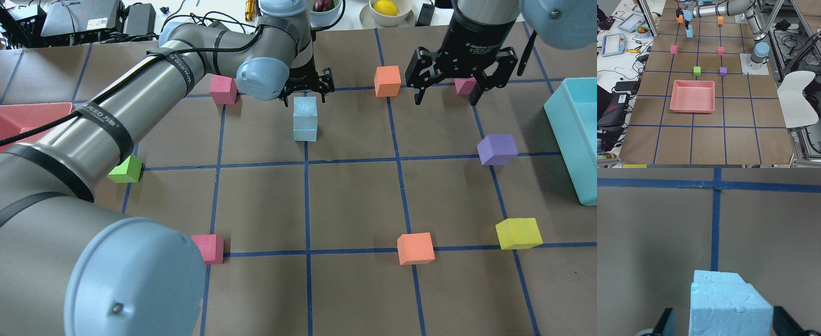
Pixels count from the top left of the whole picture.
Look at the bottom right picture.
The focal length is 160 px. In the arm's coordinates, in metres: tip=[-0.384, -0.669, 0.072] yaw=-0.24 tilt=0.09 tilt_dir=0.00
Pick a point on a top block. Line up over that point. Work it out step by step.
Top block: pixel (729, 308)
Going straight down, the gripper lands at: (722, 310)
Gap right in the image ≈ 0.001 m
Gap up in the image ≈ 0.018 m
Image right, in the arm's axes = (cos(yaw), sin(yaw)) = (cos(-0.24), sin(-0.24)) = (0.971, -0.238)
Image up, in the arm's axes = (-sin(yaw), cos(yaw)) = (0.238, 0.971)
Move = gap right · image right + gap up · image up = 0.001 · (0.971, -0.238) + 0.018 · (0.238, 0.971) = (0.005, 0.017) m
Goal = tip + move = (-0.384, -0.669) + (0.005, 0.017) = (-0.379, -0.652) m
Distance to move = √(0.005² + 0.017²) = 0.018 m
Lined up already (within 0.02 m)? 0.018 < 0.02, so yes
